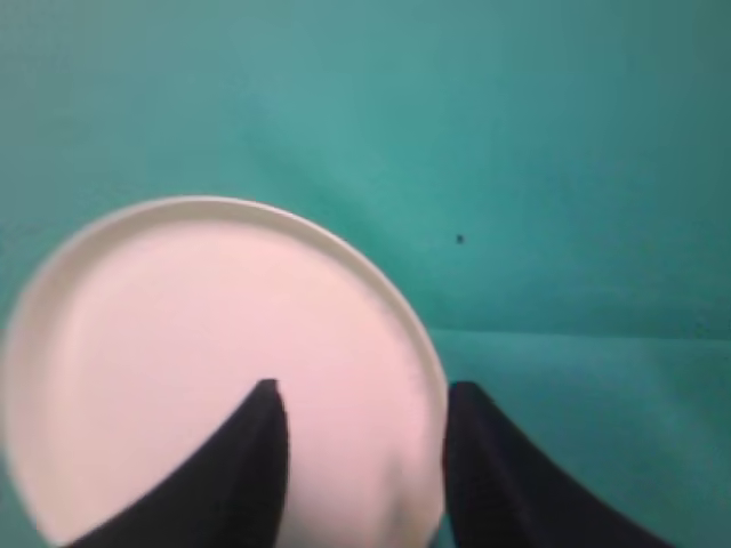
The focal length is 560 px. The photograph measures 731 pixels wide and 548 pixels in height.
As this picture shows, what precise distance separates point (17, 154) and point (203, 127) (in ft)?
0.333

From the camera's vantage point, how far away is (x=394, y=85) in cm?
27.1

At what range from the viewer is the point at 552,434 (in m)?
0.278

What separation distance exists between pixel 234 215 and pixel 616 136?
7.18 inches

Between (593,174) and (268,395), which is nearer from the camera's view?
(268,395)

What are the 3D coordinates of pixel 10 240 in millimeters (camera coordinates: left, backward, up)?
(190, -300, 7)

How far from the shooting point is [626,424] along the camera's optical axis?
0.274m

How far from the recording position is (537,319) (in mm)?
275

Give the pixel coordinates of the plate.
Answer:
(173, 355)

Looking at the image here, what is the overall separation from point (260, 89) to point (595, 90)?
159 mm

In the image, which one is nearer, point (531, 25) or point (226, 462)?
point (226, 462)

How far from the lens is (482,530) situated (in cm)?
8.8

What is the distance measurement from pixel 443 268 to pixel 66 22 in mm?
226

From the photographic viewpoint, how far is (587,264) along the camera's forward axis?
0.270 metres

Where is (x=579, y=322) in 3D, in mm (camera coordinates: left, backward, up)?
(-102, -273, -34)

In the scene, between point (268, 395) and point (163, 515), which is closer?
point (163, 515)

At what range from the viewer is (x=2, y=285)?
0.303m

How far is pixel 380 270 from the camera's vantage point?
28.1cm
